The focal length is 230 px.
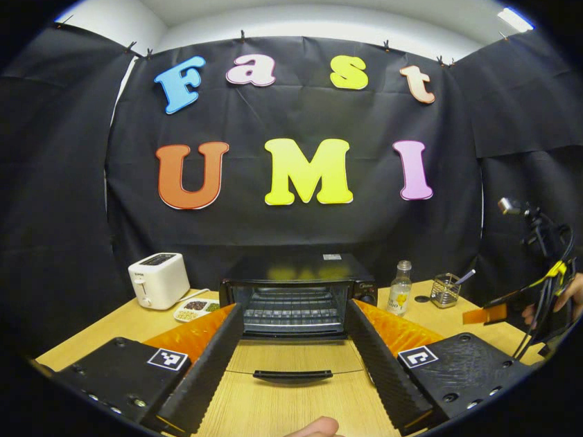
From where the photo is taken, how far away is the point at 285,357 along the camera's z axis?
391mm

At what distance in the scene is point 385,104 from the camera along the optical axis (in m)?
0.81

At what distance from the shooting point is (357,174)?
0.82 meters

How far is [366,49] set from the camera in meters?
0.80

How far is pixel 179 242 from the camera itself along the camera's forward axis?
77.9cm

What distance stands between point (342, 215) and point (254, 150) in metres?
0.43

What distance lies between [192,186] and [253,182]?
0.791 feet

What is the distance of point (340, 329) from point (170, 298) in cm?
49.6

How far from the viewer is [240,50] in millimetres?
746

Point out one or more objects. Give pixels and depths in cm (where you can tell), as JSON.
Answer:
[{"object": "oven", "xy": [298, 297], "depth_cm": 58.8}, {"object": "glass holder", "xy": [445, 289]}, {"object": "clear bottle", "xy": [401, 287]}, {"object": "desk", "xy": [284, 407]}, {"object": "white toaster", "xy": [158, 280], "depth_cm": 52.6}]

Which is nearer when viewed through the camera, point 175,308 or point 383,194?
point 175,308

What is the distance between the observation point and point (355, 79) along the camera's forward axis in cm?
81.7

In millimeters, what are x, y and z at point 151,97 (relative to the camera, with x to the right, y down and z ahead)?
(-641, -613, 707)

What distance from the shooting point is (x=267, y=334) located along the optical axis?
43.7 centimetres

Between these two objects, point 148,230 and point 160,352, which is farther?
point 148,230

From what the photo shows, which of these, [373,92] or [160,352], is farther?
[373,92]

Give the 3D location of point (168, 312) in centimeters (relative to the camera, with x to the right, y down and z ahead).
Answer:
(-36.6, 32.3, 53.3)

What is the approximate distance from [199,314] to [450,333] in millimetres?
665
